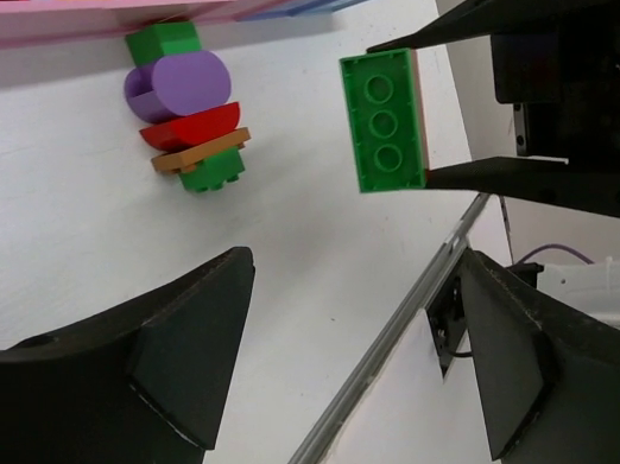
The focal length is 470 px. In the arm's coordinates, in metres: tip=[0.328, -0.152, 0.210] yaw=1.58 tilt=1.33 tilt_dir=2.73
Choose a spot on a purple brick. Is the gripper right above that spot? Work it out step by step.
Purple brick: pixel (181, 84)
Where the gripper would land: (50, 277)
Offset right in the picture ≈ 0.044 m
Offset up in the picture ≈ 0.123 m
Picture right, in the arm's axes = (cos(yaw), sin(yaw)) = (cos(1.58), sin(1.58)) = (-0.009, 1.000)
Picture up, in the arm's axes = (-sin(yaw), cos(yaw)) = (-1.000, -0.009)
Move = offset right * picture right + offset up * picture up = 0.044 * (-0.009, 1.000) + 0.123 * (-1.000, -0.009) = (-0.123, 0.043) m
Goal = tip + move = (0.328, -0.152) + (-0.123, 0.043) = (0.205, -0.109) m
Length of the move = sqrt((-0.123)^2 + 0.043^2) = 0.130 m
Lined up (within 0.02 m)? 0.130 >= 0.02, so no
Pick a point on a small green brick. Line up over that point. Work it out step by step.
Small green brick: pixel (164, 39)
Where the gripper would land: (50, 277)
Offset right in the picture ≈ 0.029 m
Offset up in the picture ≈ 0.147 m
Picture right, in the arm's axes = (cos(yaw), sin(yaw)) = (cos(1.58), sin(1.58)) = (-0.009, 1.000)
Picture up, in the arm's axes = (-sin(yaw), cos(yaw)) = (-1.000, -0.009)
Move = offset right * picture right + offset up * picture up = 0.029 * (-0.009, 1.000) + 0.147 * (-1.000, -0.009) = (-0.147, 0.028) m
Goal = tip + move = (0.328, -0.152) + (-0.147, 0.028) = (0.181, -0.124) m
Length of the move = sqrt((-0.147)^2 + 0.028^2) = 0.150 m
Lined up before moving (within 0.02 m)? 0.150 >= 0.02, so no
